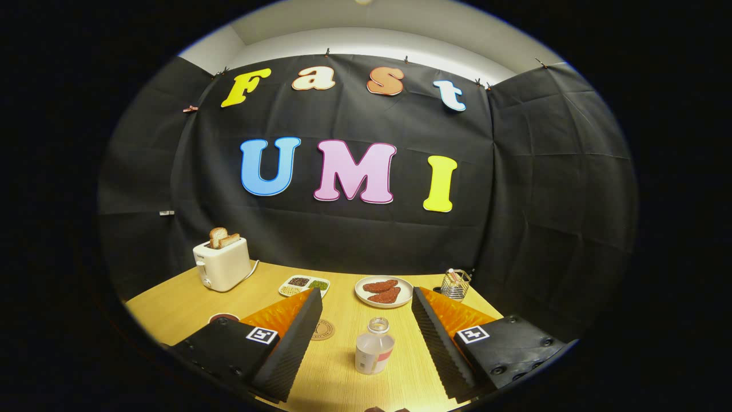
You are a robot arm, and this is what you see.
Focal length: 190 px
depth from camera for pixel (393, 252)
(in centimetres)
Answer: About 85.1 centimetres from the camera.
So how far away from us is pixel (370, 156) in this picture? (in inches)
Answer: Close to 31.2 inches.
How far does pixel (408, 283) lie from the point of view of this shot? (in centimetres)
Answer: Approximately 60.3 centimetres.
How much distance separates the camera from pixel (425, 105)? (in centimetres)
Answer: It's about 80.4 centimetres away.
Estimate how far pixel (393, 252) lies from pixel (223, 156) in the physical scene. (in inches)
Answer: roughly 40.7 inches
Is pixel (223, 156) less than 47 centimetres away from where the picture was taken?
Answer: no
